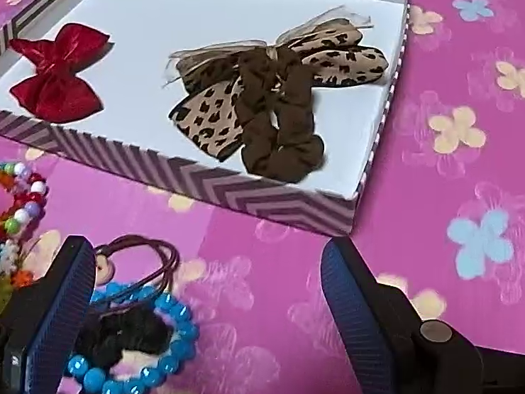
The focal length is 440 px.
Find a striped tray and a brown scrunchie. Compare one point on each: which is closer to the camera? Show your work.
Striped tray: pixel (321, 211), depth ~ 18.7 cm
Brown scrunchie: pixel (286, 153), depth ~ 22.3 cm
Depths: 18.7 < 22.3
Closer to the camera: striped tray
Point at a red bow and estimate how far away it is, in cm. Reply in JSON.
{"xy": [53, 92], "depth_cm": 30.9}
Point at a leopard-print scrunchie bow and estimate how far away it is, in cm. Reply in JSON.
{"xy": [250, 92], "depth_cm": 23.9}
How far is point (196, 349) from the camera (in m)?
0.179
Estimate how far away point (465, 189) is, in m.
0.201
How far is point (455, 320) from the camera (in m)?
0.158
